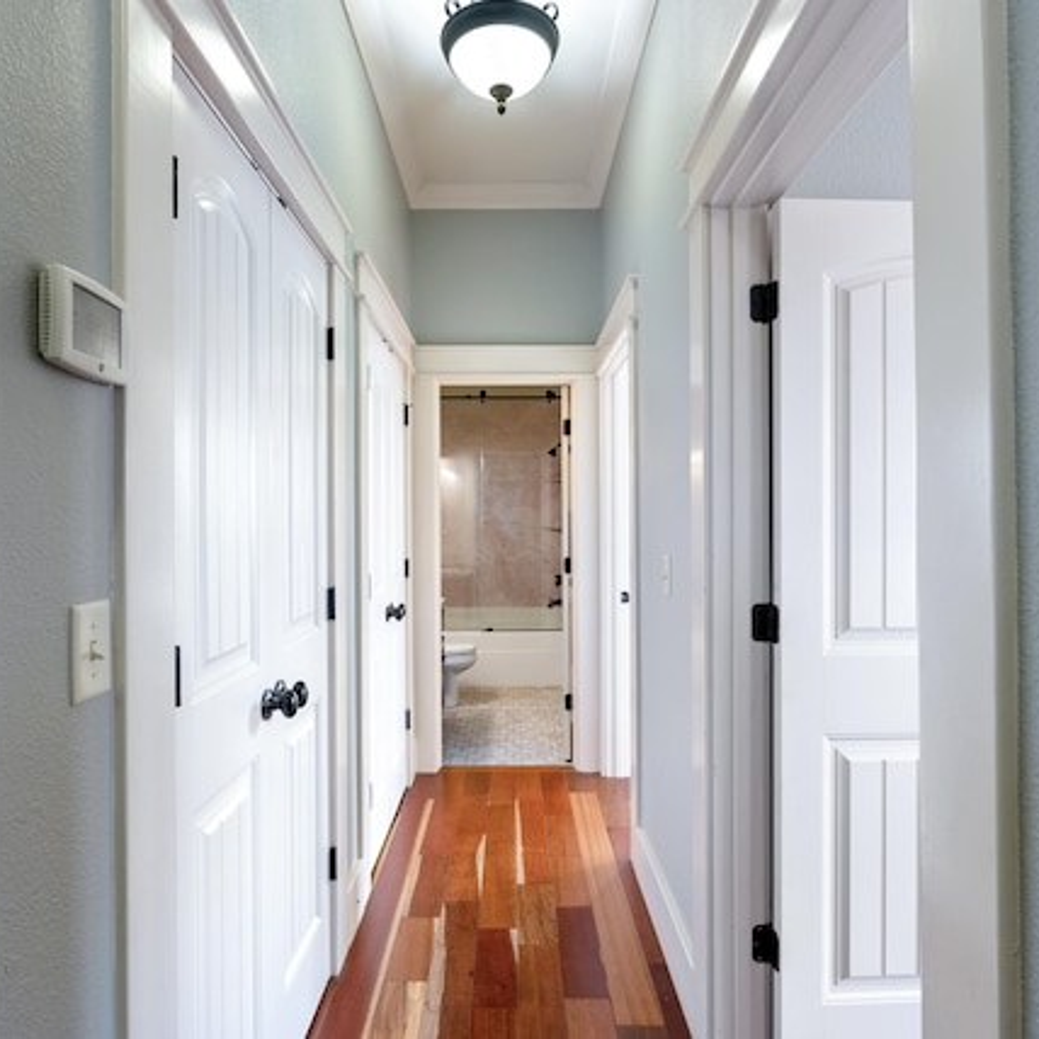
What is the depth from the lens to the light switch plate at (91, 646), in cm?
80.5
